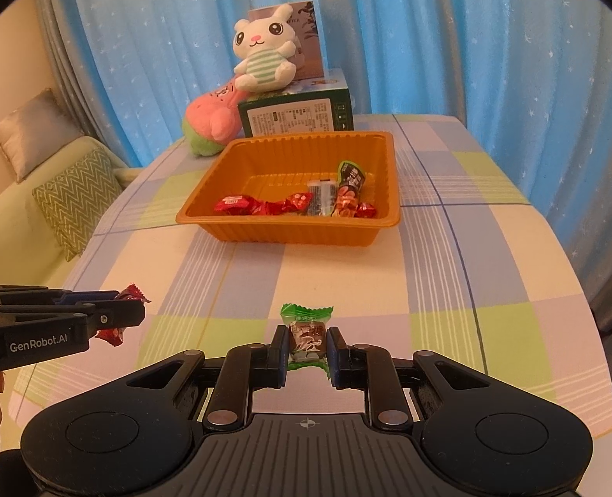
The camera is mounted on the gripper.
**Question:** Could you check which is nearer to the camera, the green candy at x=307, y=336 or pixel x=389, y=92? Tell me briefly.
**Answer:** the green candy at x=307, y=336

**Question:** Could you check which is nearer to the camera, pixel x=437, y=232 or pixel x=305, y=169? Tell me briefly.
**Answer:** pixel x=437, y=232

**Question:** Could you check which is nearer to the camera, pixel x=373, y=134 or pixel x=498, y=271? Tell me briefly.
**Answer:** pixel x=498, y=271

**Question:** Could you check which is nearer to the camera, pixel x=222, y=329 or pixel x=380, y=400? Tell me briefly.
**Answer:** pixel x=380, y=400

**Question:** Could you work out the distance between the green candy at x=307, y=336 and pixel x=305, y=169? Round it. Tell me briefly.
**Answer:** Straight line: 38 cm.

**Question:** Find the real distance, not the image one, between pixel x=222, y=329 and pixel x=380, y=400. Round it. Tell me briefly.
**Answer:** Around 26 cm, point to point.

